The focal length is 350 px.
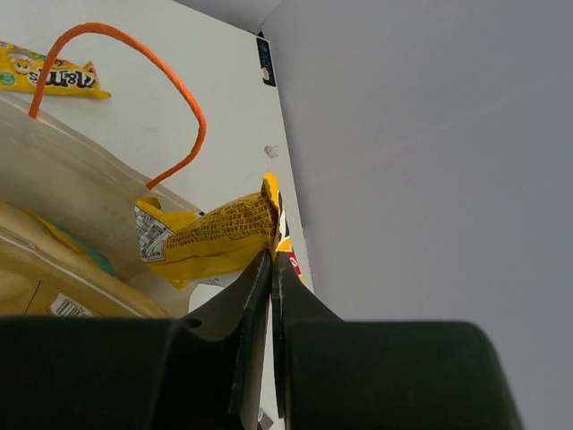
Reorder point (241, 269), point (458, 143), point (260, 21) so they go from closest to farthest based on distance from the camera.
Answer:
1. point (241, 269)
2. point (458, 143)
3. point (260, 21)

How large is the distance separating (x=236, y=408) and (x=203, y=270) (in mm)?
100

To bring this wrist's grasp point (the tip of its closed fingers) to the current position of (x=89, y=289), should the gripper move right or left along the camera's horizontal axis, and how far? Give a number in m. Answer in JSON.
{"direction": "left", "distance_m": 0.113}

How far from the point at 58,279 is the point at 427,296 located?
474mm

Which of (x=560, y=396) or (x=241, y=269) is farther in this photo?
(x=560, y=396)

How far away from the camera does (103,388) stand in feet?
0.097

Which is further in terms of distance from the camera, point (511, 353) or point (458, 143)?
point (458, 143)

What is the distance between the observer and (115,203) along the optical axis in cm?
26.1

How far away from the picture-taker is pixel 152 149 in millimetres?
526

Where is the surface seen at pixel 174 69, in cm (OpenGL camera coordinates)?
(-19.0, 25.4, -58.6)

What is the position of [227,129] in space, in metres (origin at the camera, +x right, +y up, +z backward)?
(-0.107, 0.164, -0.634)

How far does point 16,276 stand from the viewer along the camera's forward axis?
0.204 meters

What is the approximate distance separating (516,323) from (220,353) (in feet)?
1.643

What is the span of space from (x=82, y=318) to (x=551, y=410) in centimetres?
54.3

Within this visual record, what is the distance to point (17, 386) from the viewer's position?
3.0cm

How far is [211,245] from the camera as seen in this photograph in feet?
0.512

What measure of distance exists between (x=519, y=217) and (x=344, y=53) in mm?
403

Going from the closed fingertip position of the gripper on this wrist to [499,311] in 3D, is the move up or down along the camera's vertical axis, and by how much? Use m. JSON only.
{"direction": "down", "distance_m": 0.101}

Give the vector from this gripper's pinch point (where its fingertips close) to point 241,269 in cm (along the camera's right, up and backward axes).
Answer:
(-1.3, -0.5, -0.3)

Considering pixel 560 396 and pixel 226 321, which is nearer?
pixel 226 321

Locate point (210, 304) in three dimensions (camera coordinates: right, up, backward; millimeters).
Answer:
(-19, -21, -89)

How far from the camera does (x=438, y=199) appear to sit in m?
0.508

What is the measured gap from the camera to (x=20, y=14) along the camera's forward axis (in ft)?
1.465

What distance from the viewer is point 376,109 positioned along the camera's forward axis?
1.914 feet

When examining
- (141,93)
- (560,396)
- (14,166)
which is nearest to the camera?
(14,166)

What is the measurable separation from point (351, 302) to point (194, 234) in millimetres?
511

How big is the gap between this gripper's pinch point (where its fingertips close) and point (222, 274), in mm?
25
